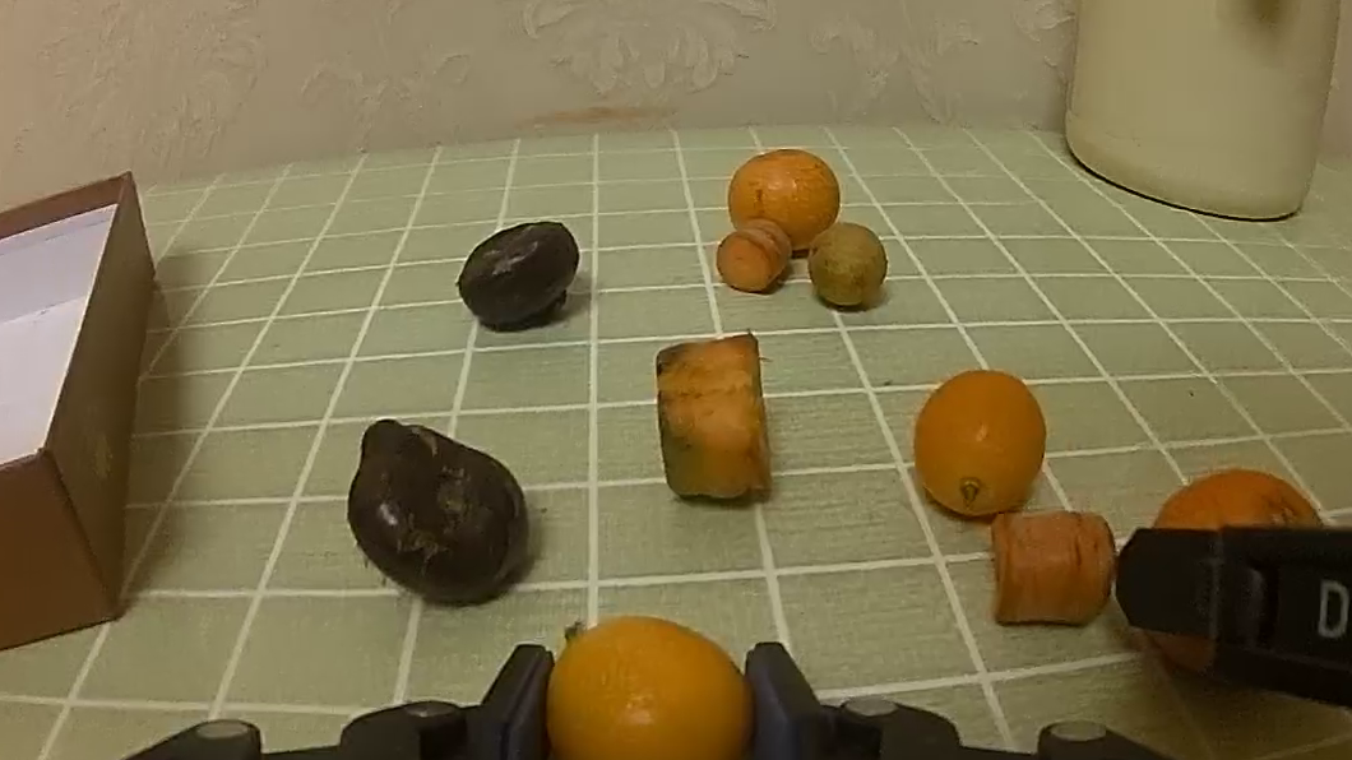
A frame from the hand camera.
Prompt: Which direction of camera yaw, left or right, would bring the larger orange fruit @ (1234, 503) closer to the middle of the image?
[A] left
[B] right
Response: [B]

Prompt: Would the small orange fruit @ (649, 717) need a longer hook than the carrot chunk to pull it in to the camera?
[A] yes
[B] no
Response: [B]

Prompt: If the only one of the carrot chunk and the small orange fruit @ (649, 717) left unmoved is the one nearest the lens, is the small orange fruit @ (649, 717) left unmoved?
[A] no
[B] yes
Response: [B]

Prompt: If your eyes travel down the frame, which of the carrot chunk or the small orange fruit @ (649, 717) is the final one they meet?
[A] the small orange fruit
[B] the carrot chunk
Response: [A]

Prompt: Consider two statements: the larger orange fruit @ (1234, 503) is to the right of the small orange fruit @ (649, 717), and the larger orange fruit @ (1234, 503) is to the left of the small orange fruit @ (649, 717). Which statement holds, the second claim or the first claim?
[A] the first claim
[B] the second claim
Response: [A]

